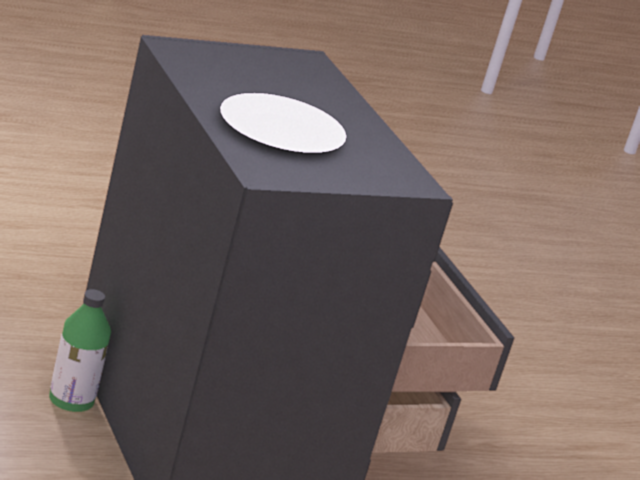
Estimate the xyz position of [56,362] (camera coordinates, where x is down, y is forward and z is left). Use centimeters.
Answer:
(18.0, 251.2, 38.8)

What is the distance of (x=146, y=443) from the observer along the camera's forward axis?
7.779ft

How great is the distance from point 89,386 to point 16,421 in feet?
0.389

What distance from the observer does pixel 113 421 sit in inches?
98.39

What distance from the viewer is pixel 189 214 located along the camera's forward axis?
2.253 metres

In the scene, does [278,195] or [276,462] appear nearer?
[278,195]

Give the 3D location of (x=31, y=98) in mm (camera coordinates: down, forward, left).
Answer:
(-287, 3462, 586)

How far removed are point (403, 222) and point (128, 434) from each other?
1.770 feet

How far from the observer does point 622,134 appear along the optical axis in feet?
13.565

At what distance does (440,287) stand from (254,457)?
424 mm

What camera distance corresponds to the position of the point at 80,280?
9.405 feet

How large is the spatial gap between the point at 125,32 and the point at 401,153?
1733 mm

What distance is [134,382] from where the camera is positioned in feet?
7.951

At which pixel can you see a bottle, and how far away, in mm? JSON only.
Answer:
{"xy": [81, 355], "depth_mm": 2477}

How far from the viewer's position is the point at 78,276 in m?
2.877

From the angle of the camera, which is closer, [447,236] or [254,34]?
[447,236]

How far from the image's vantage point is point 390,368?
91.56 inches

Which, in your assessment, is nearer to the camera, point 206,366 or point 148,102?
point 206,366
